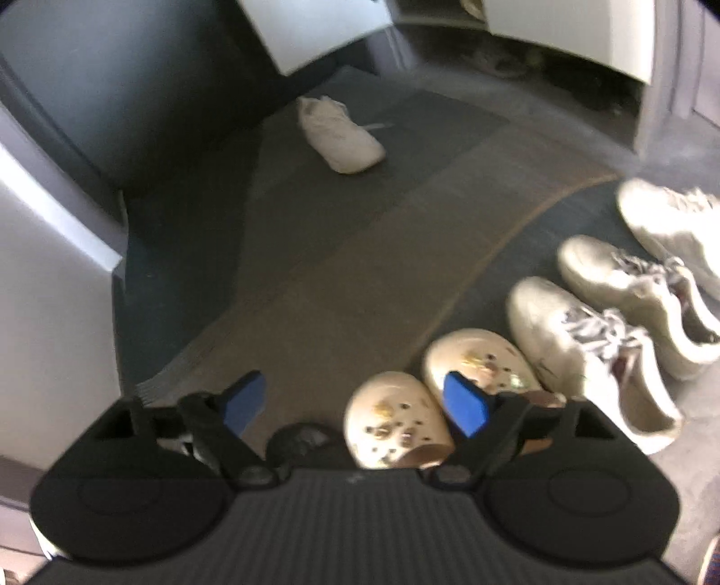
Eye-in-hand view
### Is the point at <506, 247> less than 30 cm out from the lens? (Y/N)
N

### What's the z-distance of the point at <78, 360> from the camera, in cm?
49.3 cm

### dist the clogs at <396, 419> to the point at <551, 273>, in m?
0.309 m

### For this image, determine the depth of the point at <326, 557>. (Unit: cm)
4.0 cm

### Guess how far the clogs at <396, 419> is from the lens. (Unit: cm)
35.3 cm

